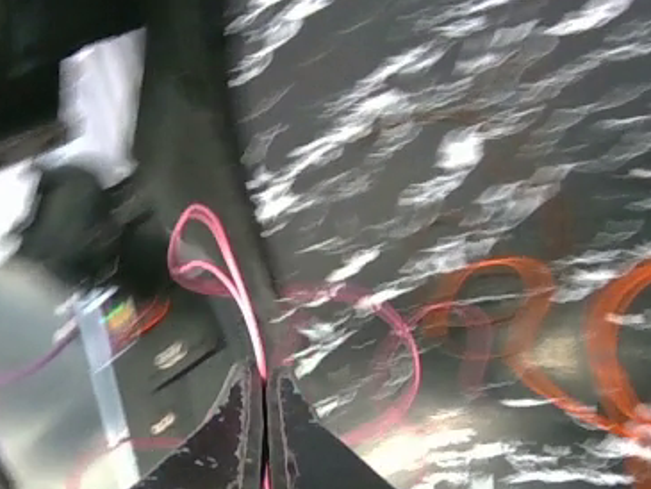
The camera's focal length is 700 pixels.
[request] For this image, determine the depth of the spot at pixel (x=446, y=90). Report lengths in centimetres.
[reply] 51.6
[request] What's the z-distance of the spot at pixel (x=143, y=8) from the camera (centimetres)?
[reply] 19.1
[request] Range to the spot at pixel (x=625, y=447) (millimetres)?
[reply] 380
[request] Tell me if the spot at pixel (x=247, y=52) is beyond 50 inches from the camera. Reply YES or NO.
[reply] NO
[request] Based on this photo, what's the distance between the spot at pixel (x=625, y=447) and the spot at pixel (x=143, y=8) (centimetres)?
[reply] 33.1
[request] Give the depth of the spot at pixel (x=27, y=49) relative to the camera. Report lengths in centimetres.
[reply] 18.0
